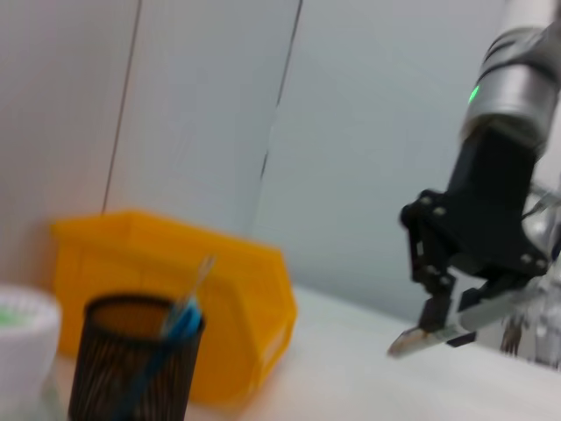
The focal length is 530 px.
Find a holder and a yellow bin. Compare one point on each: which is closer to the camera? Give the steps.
Holder: pixel (132, 369), depth ≈ 33.5 cm
Yellow bin: pixel (237, 320), depth ≈ 45.2 cm
Depths: 33.5 < 45.2
Closer to the camera: holder
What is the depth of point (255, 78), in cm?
84.5
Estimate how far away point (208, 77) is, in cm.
71.2
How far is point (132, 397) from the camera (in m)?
0.338
